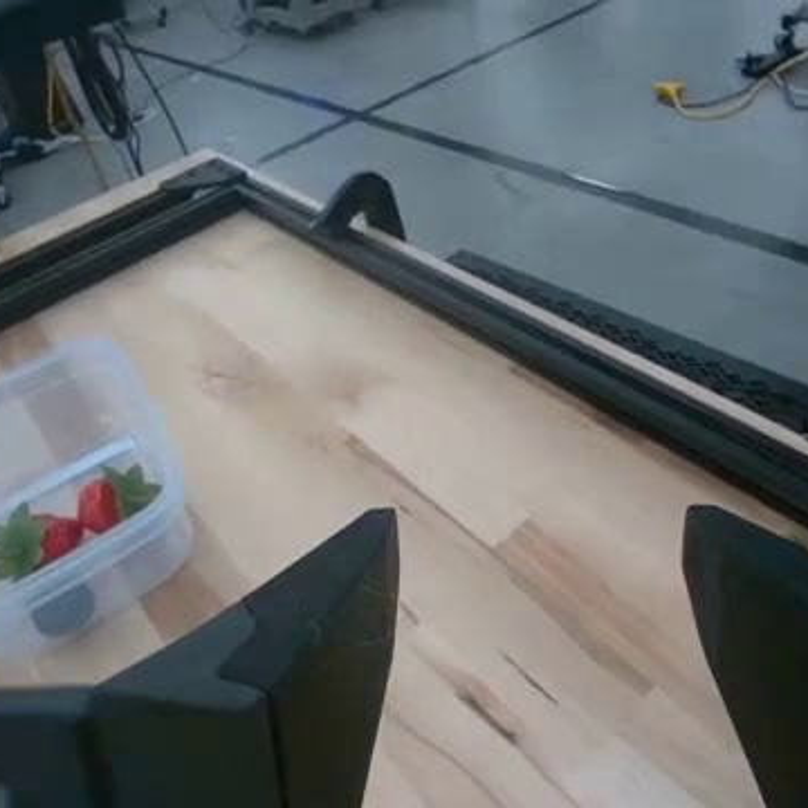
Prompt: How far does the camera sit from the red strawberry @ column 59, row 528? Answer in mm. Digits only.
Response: 339

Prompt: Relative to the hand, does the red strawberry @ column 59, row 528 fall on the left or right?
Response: left

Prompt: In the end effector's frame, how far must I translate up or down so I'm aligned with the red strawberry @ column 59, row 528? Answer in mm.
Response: 116 down

